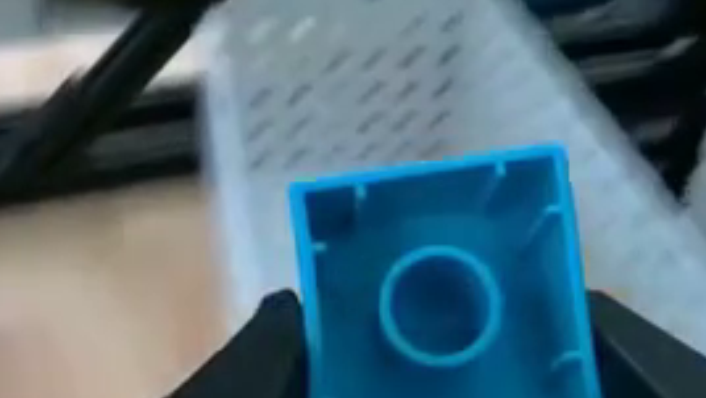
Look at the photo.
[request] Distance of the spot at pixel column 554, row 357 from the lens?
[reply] Looking through the camera, the spot at pixel column 554, row 357 is about 91 mm away.
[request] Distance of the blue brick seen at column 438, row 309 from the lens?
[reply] Looking through the camera, the blue brick seen at column 438, row 309 is about 93 mm away.
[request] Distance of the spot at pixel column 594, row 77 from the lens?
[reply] Looking through the camera, the spot at pixel column 594, row 77 is about 579 mm away.
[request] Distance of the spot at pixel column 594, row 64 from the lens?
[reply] Looking through the camera, the spot at pixel column 594, row 64 is about 594 mm away.
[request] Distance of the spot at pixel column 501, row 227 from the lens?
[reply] Looking through the camera, the spot at pixel column 501, row 227 is about 96 mm away.
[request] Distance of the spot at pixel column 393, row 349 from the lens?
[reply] Looking through the camera, the spot at pixel column 393, row 349 is about 89 mm away.
